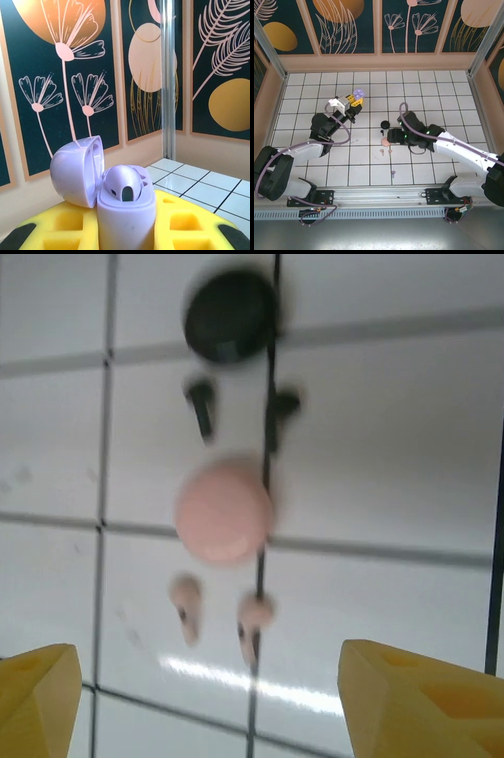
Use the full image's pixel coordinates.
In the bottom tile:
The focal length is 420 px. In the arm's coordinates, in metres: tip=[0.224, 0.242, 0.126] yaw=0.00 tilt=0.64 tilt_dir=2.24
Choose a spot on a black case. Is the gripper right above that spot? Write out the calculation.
Black case: pixel (229, 315)
Going straight down, the gripper lands at: (309, 585)
Offset right in the image ≈ -0.030 m
Offset up in the image ≈ 0.129 m
Image right, in the arm's axes = (cos(yaw), sin(yaw)) = (cos(0.00), sin(0.00)) = (1.000, 0.000)
Image up, in the arm's axes = (-sin(yaw), cos(yaw)) = (0.000, 1.000)
Move = offset right × image right + offset up × image up = -0.030 × (1.000, 0.000) + 0.129 × (0.000, 1.000) = (-0.030, 0.129) m
Target = tip + move = (0.224, 0.242) + (-0.030, 0.129) = (0.194, 0.371) m
Length of the move = √((-0.030)² + 0.129²) = 0.132 m
Lined up (within 0.02 m)? 0.132 ≥ 0.02, so no
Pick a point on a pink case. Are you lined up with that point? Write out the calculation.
Pink case: pixel (222, 509)
Going straight down, the gripper lands at: (309, 585)
Offset right in the image ≈ -0.036 m
Offset up in the image ≈ 0.037 m
Image right, in the arm's axes = (cos(yaw), sin(yaw)) = (cos(0.00), sin(0.00)) = (1.000, 0.000)
Image up, in the arm's axes = (-sin(yaw), cos(yaw)) = (0.000, 1.000)
Move = offset right × image right + offset up × image up = -0.036 × (1.000, 0.000) + 0.037 × (0.000, 1.000) = (-0.036, 0.037) m
Target = tip + move = (0.224, 0.242) + (-0.036, 0.037) = (0.188, 0.279) m
Length of the move = √((-0.036)² + 0.037²) = 0.052 m
Lined up (within 0.02 m)? 0.052 ≥ 0.02, so no
